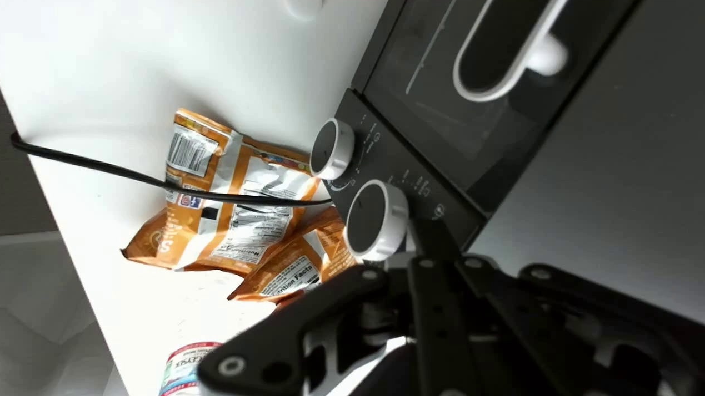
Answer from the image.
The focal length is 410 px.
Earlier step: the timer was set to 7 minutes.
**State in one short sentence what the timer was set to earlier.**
The timer was set to 7 minutes.

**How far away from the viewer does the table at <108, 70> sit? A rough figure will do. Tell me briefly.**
Depth: 32 centimetres.

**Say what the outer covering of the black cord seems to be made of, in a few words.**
Rubber or plastic

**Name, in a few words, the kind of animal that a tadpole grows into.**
A frog or toad

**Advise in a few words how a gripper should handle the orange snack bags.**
Grip gently, avoid crushing them

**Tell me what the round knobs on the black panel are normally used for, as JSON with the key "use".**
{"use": "adjusting the appliance's settings"}

